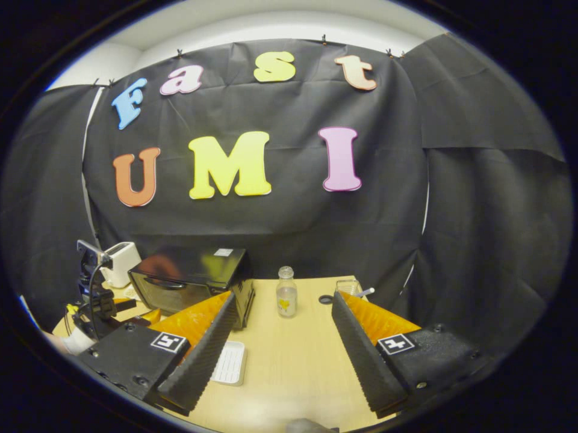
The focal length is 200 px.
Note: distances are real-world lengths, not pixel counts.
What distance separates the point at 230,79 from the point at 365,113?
632 millimetres

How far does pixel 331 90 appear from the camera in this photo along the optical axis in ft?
2.148

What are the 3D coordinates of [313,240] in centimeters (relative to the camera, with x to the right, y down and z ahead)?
(10.6, 11.3, 80.2)

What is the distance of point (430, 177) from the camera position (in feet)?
2.267

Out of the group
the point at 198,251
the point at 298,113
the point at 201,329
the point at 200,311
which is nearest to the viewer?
the point at 201,329

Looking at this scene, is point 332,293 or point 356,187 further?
point 356,187

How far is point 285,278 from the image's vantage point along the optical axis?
486 mm

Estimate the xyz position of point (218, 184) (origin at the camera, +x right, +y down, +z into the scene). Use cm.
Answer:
(-29.3, -15.0, 75.4)

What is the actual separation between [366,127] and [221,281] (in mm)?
822

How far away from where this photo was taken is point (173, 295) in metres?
0.415

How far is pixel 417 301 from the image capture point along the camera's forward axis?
72.9 centimetres

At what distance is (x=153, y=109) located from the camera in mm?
624

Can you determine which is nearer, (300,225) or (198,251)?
(198,251)

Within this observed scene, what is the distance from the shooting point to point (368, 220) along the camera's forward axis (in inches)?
30.83

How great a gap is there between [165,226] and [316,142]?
792 mm

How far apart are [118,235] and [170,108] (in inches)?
32.79

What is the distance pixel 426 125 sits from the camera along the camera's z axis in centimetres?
61.7

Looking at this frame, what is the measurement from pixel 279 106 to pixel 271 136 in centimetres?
16.7

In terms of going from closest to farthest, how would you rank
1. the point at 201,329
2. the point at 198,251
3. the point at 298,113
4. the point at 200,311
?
1. the point at 201,329
2. the point at 200,311
3. the point at 198,251
4. the point at 298,113

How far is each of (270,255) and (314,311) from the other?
35.8 cm

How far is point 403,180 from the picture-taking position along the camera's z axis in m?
0.738

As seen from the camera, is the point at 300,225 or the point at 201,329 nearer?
the point at 201,329

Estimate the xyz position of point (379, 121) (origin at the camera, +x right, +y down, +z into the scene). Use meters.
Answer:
(0.394, -0.470, 0.678)
